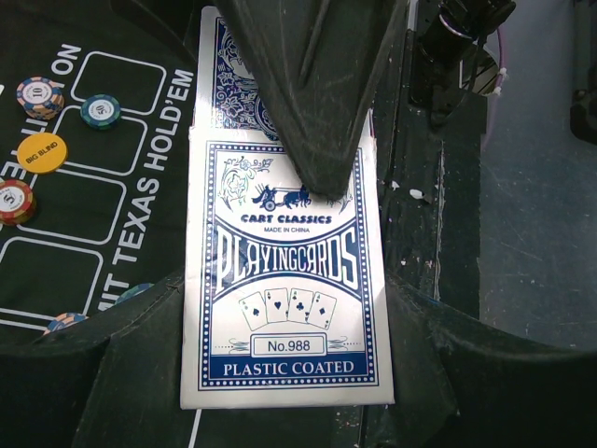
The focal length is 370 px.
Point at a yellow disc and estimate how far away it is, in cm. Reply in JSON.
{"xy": [42, 152], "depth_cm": 38.3}
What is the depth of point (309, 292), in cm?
11.2
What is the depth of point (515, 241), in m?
0.453
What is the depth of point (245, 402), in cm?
10.1
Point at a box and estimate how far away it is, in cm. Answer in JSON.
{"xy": [284, 280], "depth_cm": 11.2}
